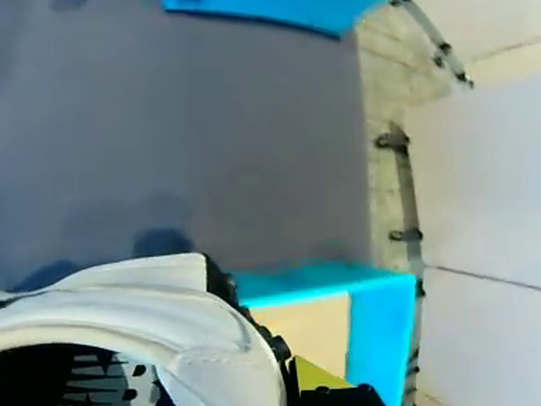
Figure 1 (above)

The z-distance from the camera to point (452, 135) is 45.5 in.
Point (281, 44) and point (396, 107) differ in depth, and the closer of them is point (281, 44).
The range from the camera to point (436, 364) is 51.4 in.
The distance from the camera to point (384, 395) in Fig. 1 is 13.9 in.
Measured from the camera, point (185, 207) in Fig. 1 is 14.8 in away.
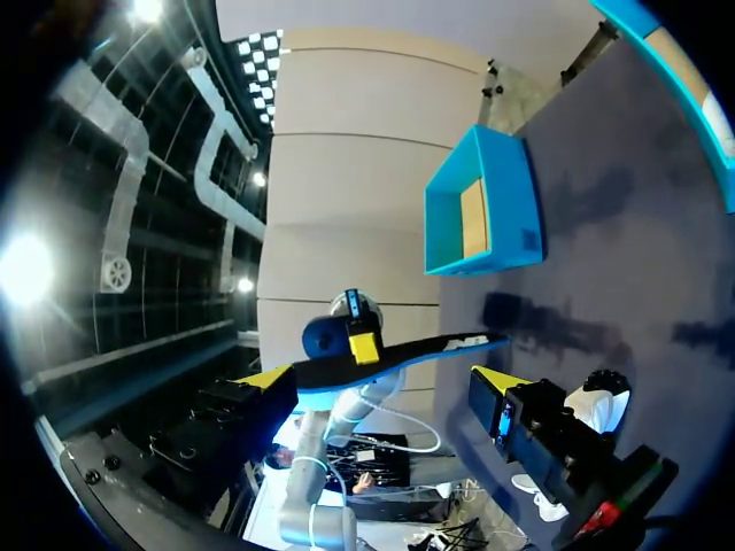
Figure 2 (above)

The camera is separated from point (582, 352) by 11.7 in.
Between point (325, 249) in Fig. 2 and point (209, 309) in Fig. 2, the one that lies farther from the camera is point (209, 309) in Fig. 2.
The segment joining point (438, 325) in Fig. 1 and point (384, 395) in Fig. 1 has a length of 49.3 in.
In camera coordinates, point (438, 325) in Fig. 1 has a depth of 51.7 in.
